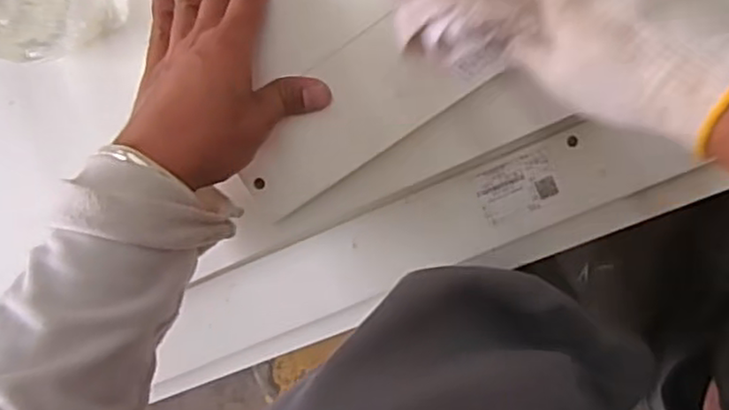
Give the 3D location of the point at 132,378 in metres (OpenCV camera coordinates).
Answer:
(-0.119, 0.087, 0.373)

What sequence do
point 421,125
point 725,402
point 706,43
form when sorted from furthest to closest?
point 725,402, point 421,125, point 706,43

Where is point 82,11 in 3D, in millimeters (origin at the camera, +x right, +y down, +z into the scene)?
(-189, -131, 452)

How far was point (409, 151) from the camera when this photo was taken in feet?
1.493

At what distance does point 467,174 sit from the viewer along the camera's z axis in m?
0.484

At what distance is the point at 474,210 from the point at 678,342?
0.227m

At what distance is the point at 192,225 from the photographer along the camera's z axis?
0.376m

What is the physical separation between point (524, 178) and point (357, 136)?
125mm

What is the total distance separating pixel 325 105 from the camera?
43.6 cm

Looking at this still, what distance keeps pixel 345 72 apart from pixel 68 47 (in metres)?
0.202

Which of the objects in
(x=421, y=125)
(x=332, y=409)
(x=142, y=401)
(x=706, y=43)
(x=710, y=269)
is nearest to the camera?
(x=332, y=409)

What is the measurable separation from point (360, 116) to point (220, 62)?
97 mm

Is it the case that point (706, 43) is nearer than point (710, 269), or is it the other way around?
point (706, 43)

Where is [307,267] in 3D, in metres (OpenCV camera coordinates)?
(-0.042, 0.044, 0.525)

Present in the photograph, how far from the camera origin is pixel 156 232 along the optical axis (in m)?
0.356

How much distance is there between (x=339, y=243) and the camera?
51.2 centimetres

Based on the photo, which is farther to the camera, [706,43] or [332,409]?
[706,43]

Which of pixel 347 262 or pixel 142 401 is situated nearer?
pixel 142 401

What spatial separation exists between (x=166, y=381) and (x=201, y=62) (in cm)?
26.3

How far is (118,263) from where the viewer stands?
344 millimetres

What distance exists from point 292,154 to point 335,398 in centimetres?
21.8

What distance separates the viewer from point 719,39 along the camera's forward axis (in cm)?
31.6

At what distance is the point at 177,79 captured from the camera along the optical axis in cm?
37.6
